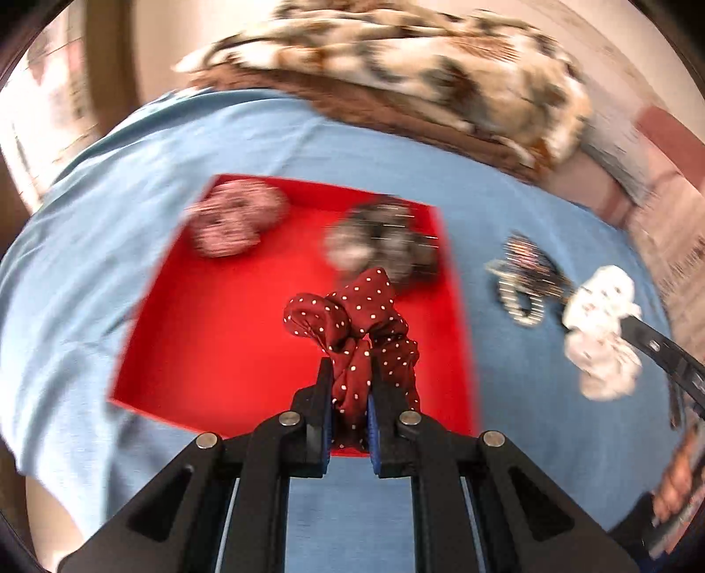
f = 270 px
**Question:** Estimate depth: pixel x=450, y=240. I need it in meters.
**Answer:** about 0.303 meters

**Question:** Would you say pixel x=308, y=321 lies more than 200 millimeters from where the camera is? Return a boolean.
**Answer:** false

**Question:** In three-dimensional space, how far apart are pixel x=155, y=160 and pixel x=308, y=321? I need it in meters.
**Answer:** about 0.404 meters

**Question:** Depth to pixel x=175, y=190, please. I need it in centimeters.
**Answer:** about 26.6 centimeters

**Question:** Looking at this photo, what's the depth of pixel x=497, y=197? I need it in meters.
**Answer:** about 0.389 meters

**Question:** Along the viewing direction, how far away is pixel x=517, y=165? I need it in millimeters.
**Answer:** about 462 millimeters

